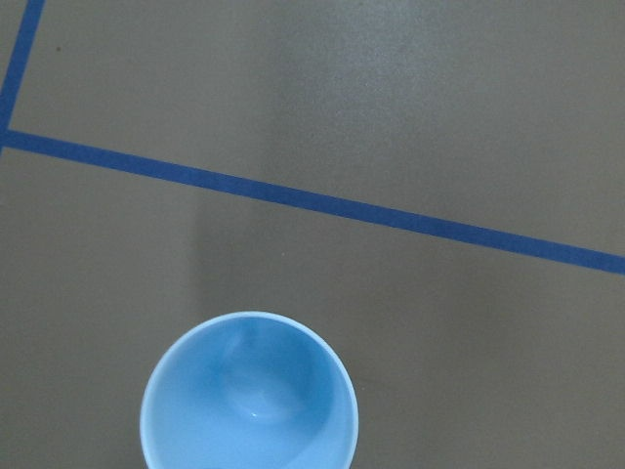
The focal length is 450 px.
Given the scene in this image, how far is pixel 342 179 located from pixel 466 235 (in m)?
0.073

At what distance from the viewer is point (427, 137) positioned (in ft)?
0.807

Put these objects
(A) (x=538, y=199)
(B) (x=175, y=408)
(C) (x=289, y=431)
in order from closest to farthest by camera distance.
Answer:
(B) (x=175, y=408)
(C) (x=289, y=431)
(A) (x=538, y=199)

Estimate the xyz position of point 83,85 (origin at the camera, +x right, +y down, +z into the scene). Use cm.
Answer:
(-12.5, -8.1, 24.6)

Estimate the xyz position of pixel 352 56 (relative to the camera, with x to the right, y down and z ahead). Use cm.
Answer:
(2.2, -9.8, 24.9)

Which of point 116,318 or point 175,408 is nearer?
point 175,408

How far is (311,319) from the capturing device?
238 millimetres

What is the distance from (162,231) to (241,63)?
0.331 feet

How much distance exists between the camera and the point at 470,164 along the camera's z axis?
24.5cm

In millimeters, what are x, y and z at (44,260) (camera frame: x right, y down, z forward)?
(-142, 15, 239)

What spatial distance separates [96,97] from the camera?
0.805ft

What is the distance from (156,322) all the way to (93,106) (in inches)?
4.81

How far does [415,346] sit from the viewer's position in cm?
23.8

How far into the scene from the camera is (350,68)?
248 millimetres

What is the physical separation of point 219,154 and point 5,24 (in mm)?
140

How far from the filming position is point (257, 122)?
24.6 cm

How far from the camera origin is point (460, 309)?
0.786 feet

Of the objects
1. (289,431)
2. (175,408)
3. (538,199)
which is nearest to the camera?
(175,408)

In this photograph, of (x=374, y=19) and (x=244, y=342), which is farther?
(x=374, y=19)

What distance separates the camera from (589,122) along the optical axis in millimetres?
248

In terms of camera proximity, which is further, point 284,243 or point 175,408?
point 284,243

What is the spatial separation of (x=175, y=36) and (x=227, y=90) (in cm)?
4.2

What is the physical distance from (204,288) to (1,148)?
134mm
